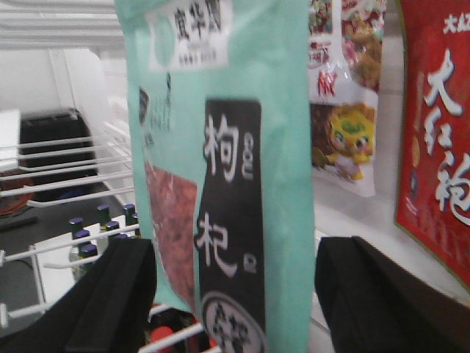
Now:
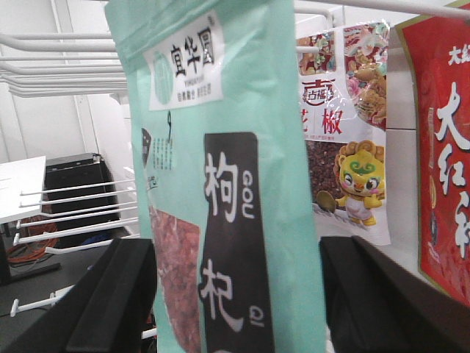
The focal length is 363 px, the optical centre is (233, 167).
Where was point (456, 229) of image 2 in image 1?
[437, 185]
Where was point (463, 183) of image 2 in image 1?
[449, 144]
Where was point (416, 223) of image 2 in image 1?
[398, 180]
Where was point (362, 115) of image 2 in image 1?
[356, 78]
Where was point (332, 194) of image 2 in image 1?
[322, 151]
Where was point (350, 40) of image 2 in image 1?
[348, 3]
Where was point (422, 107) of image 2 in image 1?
[411, 72]
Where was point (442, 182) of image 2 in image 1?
[427, 143]
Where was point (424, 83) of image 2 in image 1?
[416, 49]
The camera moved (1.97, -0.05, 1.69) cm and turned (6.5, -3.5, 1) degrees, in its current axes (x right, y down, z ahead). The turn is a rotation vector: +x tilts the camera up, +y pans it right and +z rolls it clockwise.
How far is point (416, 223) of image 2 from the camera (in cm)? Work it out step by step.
Same point in image 1: (398, 180)
Lens distortion: small
With the camera's turn undone = (398, 180) rotated by (-6.5, 3.5, -1) degrees = (428, 219)
Disparity in x = 428 − 416 = 12 px
Pixels from centre = 428 − 233 = 195 px
Depth = (focal length × move right − pixels from centre × move ahead) ÷ disparity = (363 × 1.97 − 195 × 1.69) ÷ 12 = (715.11 − 329.55) ÷ 12 = 385.56 ÷ 12 = 32.1 cm
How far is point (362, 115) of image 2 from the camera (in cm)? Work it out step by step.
Same point in image 1: (356, 78)
Lens distortion: small
With the camera's turn undone = (356, 78) rotated by (-6.5, 3.5, -1) degrees = (377, 117)
Disparity in x = 377 − 362 = 15 px
Pixels from centre = 377 − 233 = 144 px
Depth = (focal length × move right − pixels from centre × move ahead) ÷ disparity = (363 × 1.97 − 144 × 1.69) ÷ 15 = (715.11 − 243.36) ÷ 15 = 471.75 ÷ 15 = 31.4 cm
